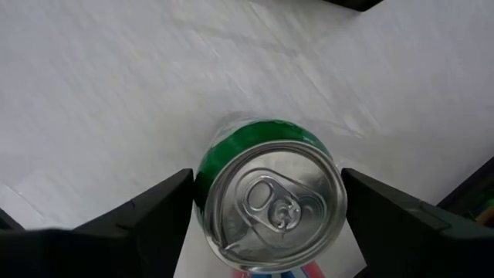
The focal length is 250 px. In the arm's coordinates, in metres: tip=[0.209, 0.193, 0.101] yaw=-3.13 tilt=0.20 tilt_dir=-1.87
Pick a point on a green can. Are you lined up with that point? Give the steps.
Green can: at (268, 202)
Spot straight below the gripper: (271, 182)
Gap right in the picture ≈ -0.003 m
Gap up in the picture ≈ -0.004 m
Picture right, in the arm's axes = (cos(yaw), sin(yaw)) = (cos(-3.13), sin(-3.13)) = (-1.000, -0.012)
Picture up, in the arm's axes = (-sin(yaw), cos(yaw)) = (0.012, -1.000)
Move = gap right × picture right + gap up × picture up = -0.003 × (-1.000, -0.012) + (-0.004) × (0.012, -1.000) = (0.003, 0.004) m
Target = tip + move = (0.209, 0.193) + (0.003, 0.004) = (0.212, 0.197) m
Distance to move = √(0.003² + 0.004²) = 0.005 m
Lined up (within 0.02 m)? 0.005 < 0.02, so yes
